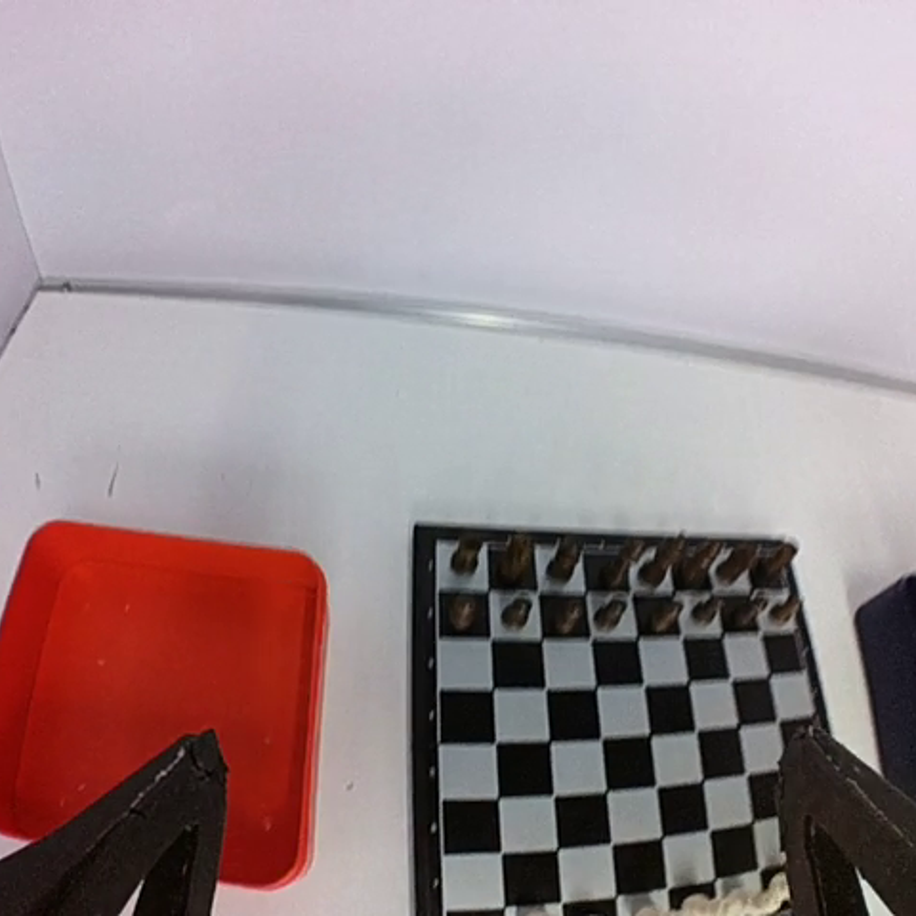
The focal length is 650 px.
Query: Sideways, where's the orange tray at x=140, y=689 compared to the fingertips? No need to be exact.
Result: 22 centimetres left.
Query: What's the remaining forward stroke to the board at x=615, y=764? No need to be exact.
Result: 17 centimetres.
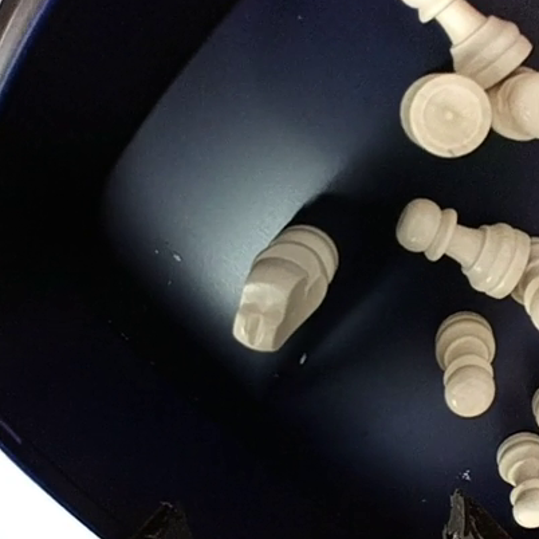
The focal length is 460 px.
Query: Sideways, where's the dark blue tray at x=73, y=240 compared to the fingertips? No need to be exact.
Result: 7 centimetres left.
Query: What's the remaining forward stroke to the dark blue tray at x=73, y=240? No need to be exact.
Result: 6 centimetres.
